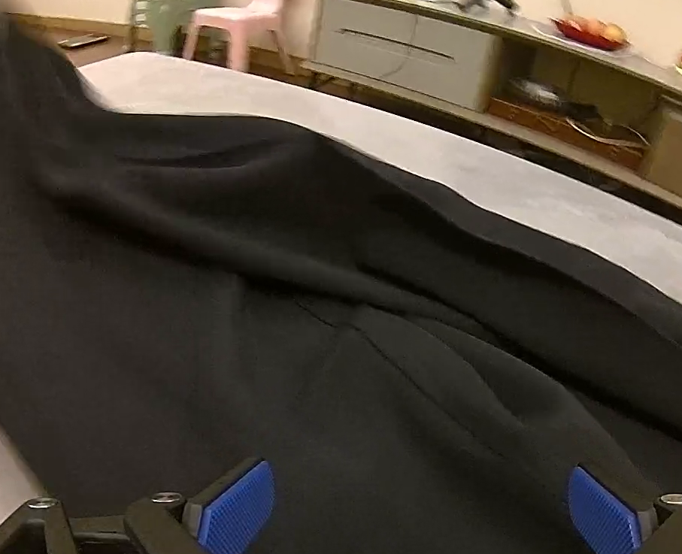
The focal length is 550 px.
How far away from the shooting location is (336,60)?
66.59 inches

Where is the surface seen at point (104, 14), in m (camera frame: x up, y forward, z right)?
(1.504, 2.744, -1.382)

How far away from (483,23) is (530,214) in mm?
1189

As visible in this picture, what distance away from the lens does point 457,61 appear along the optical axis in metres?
1.458

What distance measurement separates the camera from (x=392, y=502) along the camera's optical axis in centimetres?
17.1

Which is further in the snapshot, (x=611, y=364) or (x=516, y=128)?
(x=516, y=128)

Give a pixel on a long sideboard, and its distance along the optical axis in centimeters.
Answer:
(578, 80), 150.4 centimeters

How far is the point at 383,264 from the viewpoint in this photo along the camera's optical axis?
29.4cm

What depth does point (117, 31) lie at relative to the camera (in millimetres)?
2718

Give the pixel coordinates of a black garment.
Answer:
(292, 313)

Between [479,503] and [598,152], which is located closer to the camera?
[479,503]

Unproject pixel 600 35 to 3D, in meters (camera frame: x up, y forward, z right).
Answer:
(0.709, 1.365, 0.707)

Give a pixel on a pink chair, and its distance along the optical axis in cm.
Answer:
(247, 9), 205.7 cm

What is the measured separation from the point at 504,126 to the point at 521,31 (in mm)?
273

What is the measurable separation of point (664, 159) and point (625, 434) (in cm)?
128.1

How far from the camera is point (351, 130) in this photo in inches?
19.88

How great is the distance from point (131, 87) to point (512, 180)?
16.98 inches

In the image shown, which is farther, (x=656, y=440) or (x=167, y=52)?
(x=167, y=52)

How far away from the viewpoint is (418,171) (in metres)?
0.441

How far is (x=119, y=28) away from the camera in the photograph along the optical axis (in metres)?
2.702
